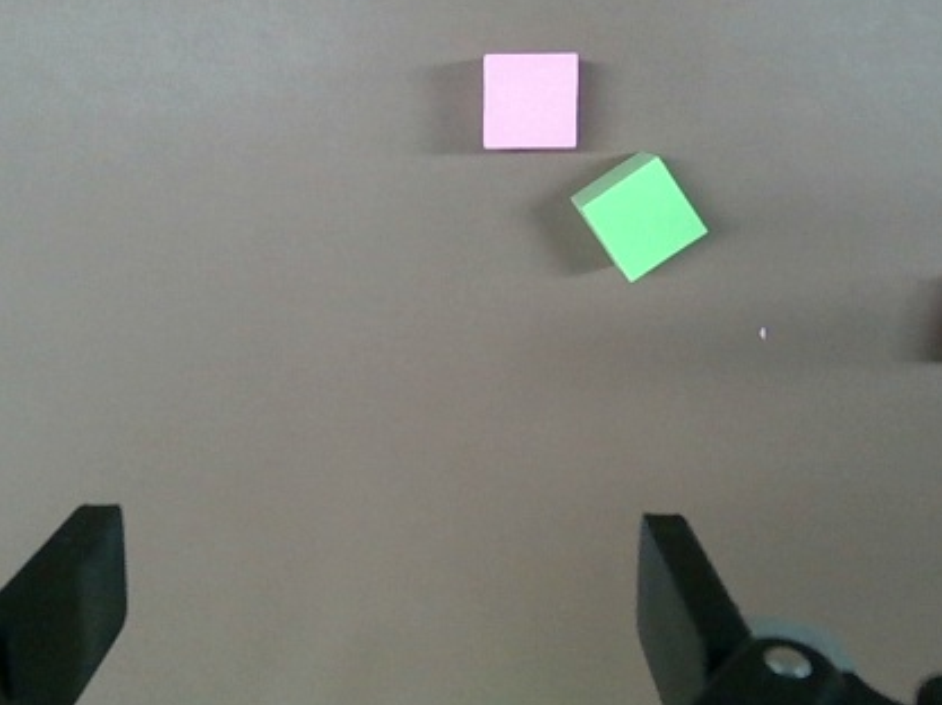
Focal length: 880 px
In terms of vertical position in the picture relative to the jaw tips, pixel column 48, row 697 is further down.
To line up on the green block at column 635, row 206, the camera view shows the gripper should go up.
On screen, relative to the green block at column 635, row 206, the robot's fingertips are lower.
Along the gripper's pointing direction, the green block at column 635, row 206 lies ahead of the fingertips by 41 cm.
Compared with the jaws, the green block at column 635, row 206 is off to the right.
